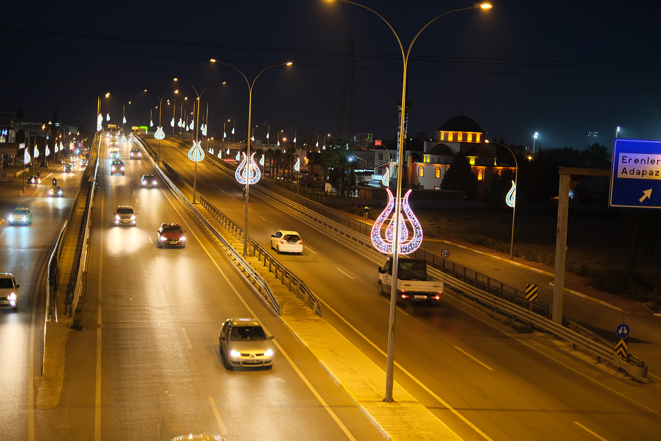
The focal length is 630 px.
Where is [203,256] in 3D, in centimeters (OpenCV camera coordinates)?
(-772, 219, 3834)

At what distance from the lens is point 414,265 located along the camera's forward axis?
32094 millimetres

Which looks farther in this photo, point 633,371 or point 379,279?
point 379,279

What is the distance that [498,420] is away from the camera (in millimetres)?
15664

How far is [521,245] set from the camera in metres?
59.6

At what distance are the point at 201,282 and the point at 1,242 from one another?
1948 cm

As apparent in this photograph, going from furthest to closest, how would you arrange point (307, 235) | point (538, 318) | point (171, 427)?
1. point (307, 235)
2. point (538, 318)
3. point (171, 427)

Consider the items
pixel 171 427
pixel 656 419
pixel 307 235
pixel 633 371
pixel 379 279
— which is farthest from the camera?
pixel 307 235

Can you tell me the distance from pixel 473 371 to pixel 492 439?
5.73 m

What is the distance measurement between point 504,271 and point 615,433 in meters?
27.4

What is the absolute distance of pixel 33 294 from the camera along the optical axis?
96.6 feet

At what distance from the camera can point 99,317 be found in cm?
2453

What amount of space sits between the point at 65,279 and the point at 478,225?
52903 millimetres

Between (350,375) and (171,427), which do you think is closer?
(171,427)

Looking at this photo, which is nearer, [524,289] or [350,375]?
[350,375]

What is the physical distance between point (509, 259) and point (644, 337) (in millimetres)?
21268

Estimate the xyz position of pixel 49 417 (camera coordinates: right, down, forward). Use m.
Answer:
(-6.40, 4.49, 14.34)

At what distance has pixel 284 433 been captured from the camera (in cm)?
1398

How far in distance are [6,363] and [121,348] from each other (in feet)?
11.1

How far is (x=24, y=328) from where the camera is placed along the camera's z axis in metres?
23.4

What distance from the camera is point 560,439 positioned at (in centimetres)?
1455

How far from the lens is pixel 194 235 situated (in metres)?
45.6

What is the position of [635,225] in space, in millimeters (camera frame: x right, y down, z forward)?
(21631, 360, 44688)
